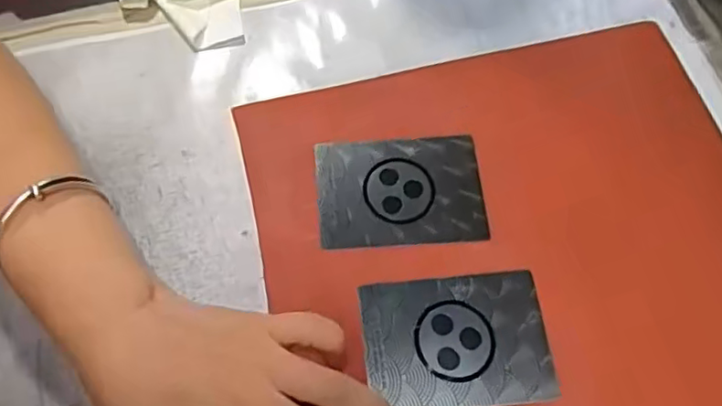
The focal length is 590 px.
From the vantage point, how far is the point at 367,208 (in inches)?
12.38

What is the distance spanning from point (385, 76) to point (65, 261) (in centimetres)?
20.3

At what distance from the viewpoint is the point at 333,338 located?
0.849ft

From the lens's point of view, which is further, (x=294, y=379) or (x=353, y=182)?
(x=353, y=182)

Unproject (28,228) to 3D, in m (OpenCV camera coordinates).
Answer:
(-0.148, 0.011, 0.256)

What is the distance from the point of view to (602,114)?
0.34 metres

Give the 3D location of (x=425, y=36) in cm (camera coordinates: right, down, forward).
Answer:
(3.9, -10.3, 36.7)

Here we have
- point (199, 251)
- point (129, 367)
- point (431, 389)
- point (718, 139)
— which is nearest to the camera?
point (129, 367)

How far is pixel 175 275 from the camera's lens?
12.02 inches

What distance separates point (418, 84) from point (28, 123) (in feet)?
0.69

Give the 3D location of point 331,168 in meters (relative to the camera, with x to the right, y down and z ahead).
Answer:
(-0.016, -0.019, 0.320)

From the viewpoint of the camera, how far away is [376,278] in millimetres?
300

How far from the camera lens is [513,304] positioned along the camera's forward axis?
286 mm

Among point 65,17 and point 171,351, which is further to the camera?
point 65,17

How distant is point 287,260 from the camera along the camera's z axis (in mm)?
301

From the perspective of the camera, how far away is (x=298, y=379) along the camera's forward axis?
248 millimetres

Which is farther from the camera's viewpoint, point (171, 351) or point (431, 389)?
point (431, 389)

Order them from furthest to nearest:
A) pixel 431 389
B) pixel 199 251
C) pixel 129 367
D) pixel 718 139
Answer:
pixel 718 139, pixel 199 251, pixel 431 389, pixel 129 367

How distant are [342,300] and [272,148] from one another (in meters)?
0.10

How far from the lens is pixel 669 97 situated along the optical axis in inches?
13.94

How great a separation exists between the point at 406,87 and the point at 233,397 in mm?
199

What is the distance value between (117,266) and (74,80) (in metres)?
0.15

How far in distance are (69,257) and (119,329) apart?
0.133 ft
